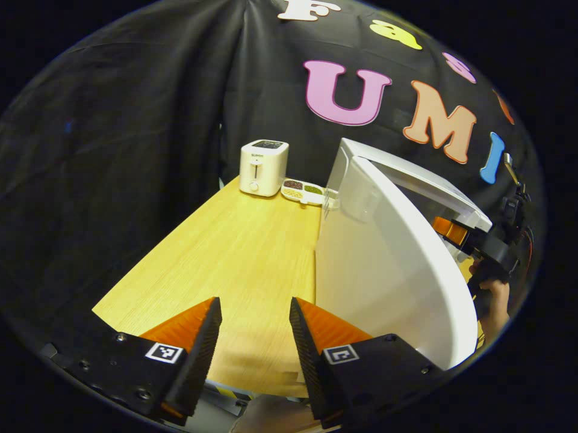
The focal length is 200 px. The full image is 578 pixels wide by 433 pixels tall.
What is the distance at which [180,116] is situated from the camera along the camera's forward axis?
19.87 inches

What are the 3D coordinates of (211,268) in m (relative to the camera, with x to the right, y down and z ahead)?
(-0.144, 0.112, 0.327)

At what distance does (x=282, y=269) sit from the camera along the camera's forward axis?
37.4cm

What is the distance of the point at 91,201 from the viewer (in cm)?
26.4

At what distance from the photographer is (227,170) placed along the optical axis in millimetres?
843

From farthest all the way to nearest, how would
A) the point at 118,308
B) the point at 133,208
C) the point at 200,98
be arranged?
the point at 200,98 → the point at 133,208 → the point at 118,308

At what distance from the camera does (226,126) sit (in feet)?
2.377

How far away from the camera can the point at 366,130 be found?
63.0 centimetres

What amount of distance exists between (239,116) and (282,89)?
23.2 cm

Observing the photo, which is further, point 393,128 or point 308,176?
point 308,176

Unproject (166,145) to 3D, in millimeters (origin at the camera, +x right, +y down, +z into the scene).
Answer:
(-372, -260, 476)

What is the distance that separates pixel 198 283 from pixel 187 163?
54.6 centimetres

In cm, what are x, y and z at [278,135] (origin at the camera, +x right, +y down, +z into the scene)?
(-3.2, -37.9, 73.1)

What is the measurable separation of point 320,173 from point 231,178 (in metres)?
0.408

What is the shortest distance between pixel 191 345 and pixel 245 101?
87.6 centimetres

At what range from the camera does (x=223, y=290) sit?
294 mm

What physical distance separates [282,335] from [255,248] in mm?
216

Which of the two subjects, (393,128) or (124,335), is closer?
(124,335)

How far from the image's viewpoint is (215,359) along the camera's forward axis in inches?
7.20

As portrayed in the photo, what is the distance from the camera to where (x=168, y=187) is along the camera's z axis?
0.542 m

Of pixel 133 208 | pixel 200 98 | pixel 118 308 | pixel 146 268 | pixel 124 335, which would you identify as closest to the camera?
pixel 124 335

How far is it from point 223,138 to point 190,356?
885mm
